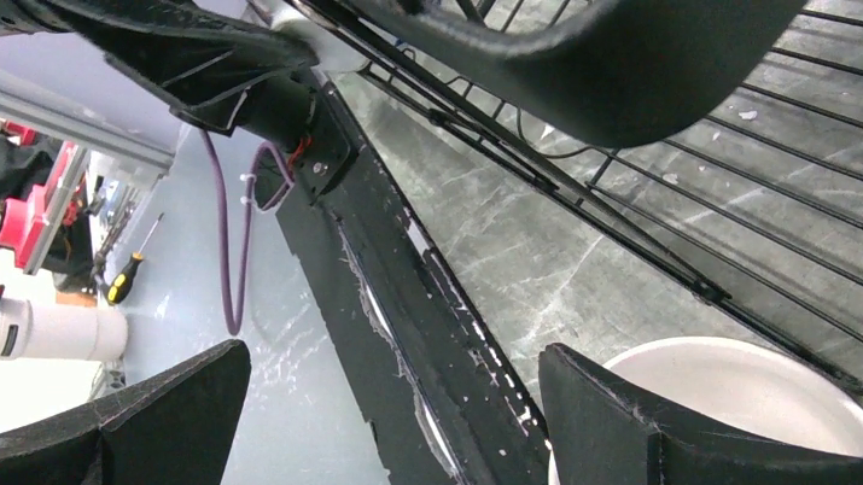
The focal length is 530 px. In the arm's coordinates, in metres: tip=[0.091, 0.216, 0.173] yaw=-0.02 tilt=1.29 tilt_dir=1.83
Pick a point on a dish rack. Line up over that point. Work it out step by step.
Dish rack: pixel (761, 205)
Where the gripper would land: (629, 395)
Gap right in the picture: about 0.072 m
Gap up in the picture: about 0.081 m
Picture right, in the arm's axes = (cos(yaw), sin(yaw)) = (cos(-0.02), sin(-0.02)) = (1.000, -0.020)
Picture up, in the arm's axes = (-sin(yaw), cos(yaw)) = (0.020, 1.000)
Move = gap right * picture right + gap up * picture up = 0.072 * (1.000, -0.020) + 0.081 * (0.020, 1.000) = (0.074, 0.080) m
Target = tip + move = (0.091, 0.216) + (0.074, 0.080) = (0.165, 0.296) m
Length of the move = sqrt(0.074^2 + 0.080^2) = 0.109 m
Already lined up (within 0.02 m)? 0.109 >= 0.02, so no
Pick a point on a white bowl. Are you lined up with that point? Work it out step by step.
White bowl: pixel (740, 383)
Where the gripper would land: (629, 395)
Gap right in the picture: about 0.062 m
Gap up in the picture: about -0.004 m
Picture right, in the arm's axes = (cos(yaw), sin(yaw)) = (cos(-0.02), sin(-0.02)) = (1.000, -0.020)
Picture up, in the arm's axes = (-sin(yaw), cos(yaw)) = (0.020, 1.000)
Move = gap right * picture right + gap up * picture up = 0.062 * (1.000, -0.020) + (-0.004) * (0.020, 1.000) = (0.062, -0.005) m
Target = tip + move = (0.091, 0.216) + (0.062, -0.005) = (0.153, 0.211) m
Length of the move = sqrt(0.062^2 + (-0.005)^2) = 0.062 m
Lined up (within 0.02 m)? 0.062 >= 0.02, so no
